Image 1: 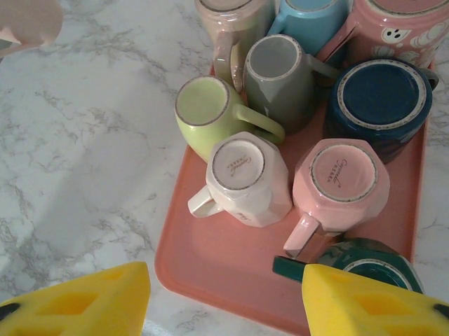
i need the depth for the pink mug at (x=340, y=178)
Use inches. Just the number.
8.1
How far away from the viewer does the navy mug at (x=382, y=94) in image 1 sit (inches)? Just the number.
9.4
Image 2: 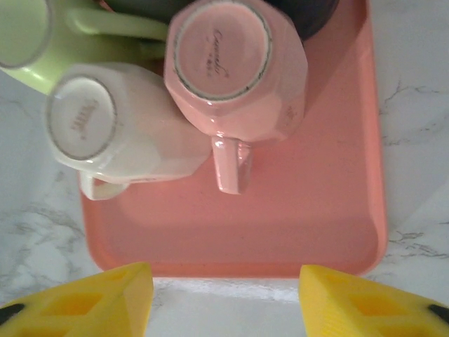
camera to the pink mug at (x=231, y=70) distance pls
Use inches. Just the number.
4.9
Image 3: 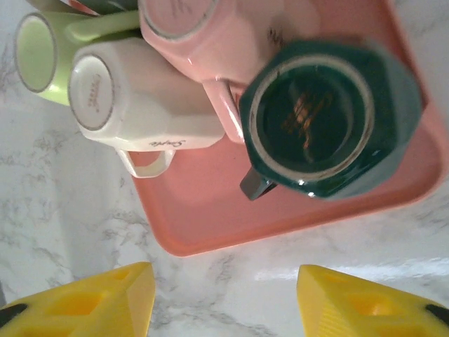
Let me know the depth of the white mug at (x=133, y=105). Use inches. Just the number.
6.3
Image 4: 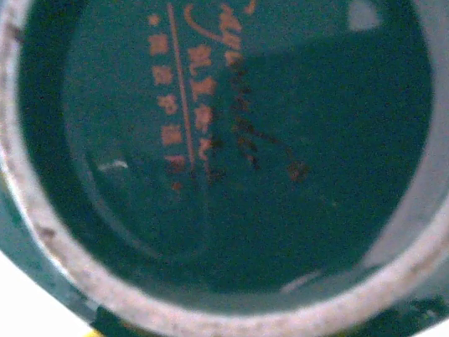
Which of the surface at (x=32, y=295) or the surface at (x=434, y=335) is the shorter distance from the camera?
surface at (x=434, y=335)
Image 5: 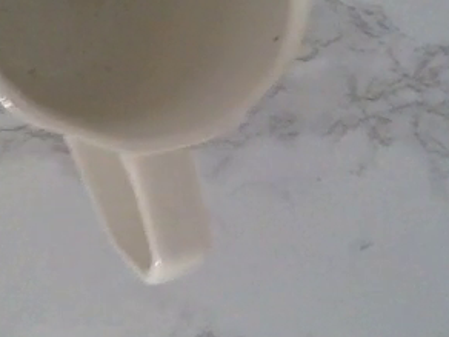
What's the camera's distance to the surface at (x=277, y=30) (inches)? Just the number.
5.6
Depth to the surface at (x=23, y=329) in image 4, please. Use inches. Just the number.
14.5
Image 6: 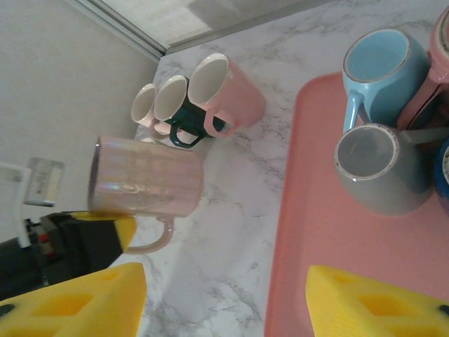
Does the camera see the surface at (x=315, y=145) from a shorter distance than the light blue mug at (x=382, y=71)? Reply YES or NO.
NO.
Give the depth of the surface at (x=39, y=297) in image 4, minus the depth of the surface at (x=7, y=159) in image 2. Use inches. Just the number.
2.5
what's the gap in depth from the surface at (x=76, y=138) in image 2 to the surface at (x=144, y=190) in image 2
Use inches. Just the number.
4.5
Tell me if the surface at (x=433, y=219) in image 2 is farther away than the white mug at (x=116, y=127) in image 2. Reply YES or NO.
YES.
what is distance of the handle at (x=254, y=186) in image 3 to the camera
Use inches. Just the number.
6.8
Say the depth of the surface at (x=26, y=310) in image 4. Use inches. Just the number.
14.7
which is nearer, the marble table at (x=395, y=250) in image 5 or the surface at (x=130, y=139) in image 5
surface at (x=130, y=139) in image 5
